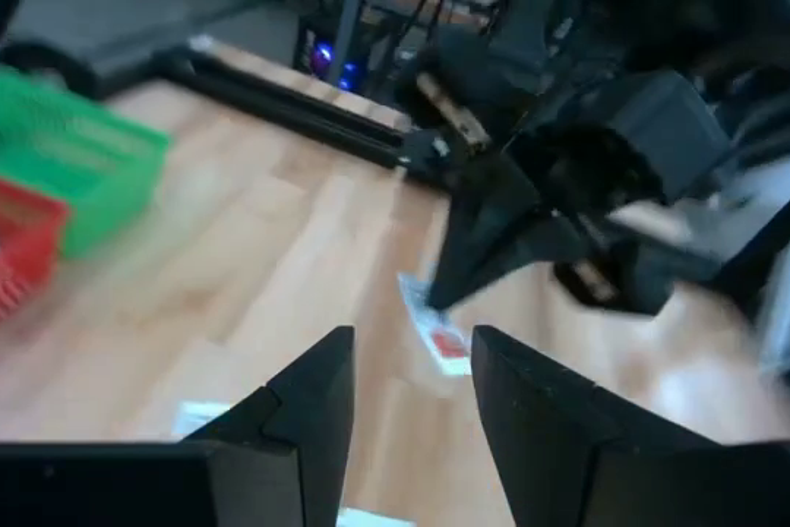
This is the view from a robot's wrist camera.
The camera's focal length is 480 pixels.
[request] Would the green bin near column 16, row 129 come within reach after the fingertips travel 0.9 m straight toward it?
A. No
B. Yes
[reply] B
[request] For the red bin near column 21, row 217 to come in line with the fixed gripper, does it have to move right?
A. No
B. Yes
[reply] B
[request] For the green bin near column 16, row 129 to reach the red bin near column 21, row 217, which vertical direction in the image does it need to move?
A. up
B. down
[reply] B
[request] Moving 0.4 m along the pointing direction, do the gripper's fingertips undershoot the red bin near column 21, row 217?
A. Yes
B. No
[reply] B
